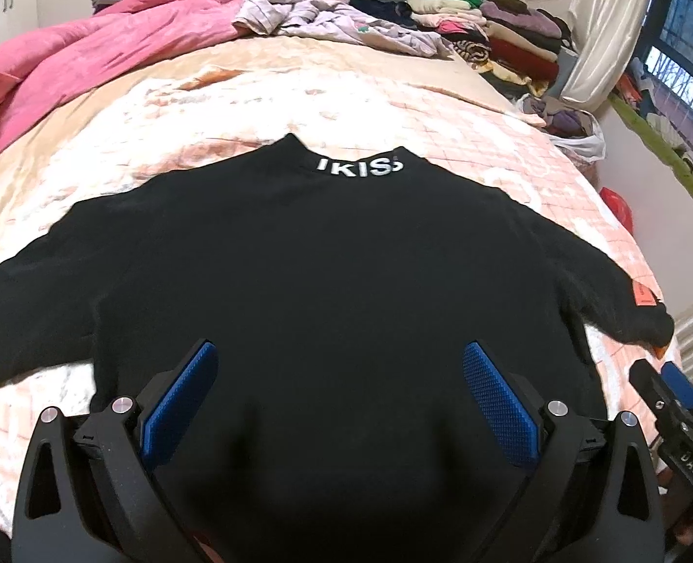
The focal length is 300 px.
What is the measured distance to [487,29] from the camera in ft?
3.42

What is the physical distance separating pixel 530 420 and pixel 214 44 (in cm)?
93.2

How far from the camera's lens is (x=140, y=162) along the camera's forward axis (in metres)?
0.24

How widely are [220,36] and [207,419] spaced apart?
2.940ft

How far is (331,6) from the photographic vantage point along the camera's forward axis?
694 mm

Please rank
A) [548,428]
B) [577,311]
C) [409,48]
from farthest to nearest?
[409,48] → [577,311] → [548,428]

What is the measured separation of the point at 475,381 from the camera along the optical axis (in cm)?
11.1

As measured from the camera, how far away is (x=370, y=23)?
0.72 meters

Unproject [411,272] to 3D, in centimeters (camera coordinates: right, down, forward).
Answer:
(5.0, -0.6, 22.8)

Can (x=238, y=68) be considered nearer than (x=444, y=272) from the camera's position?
No

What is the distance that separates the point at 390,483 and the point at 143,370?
0.16 meters

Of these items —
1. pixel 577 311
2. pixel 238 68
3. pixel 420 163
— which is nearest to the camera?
pixel 577 311

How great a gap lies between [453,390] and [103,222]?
299 millimetres

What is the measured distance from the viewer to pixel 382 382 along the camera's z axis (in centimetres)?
17.8

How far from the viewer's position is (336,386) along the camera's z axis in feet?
0.56

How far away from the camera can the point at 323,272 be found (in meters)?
0.21

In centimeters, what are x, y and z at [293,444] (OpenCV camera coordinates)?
(-2.8, 9.1, 14.8)

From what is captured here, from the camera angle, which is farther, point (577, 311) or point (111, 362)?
point (577, 311)

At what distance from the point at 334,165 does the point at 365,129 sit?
12.0cm

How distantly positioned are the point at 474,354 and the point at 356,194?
0.19m

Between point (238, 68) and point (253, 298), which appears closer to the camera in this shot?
point (253, 298)

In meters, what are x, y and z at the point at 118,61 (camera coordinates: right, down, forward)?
(-0.538, -0.510, 0.403)

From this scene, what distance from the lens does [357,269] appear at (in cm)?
21.8
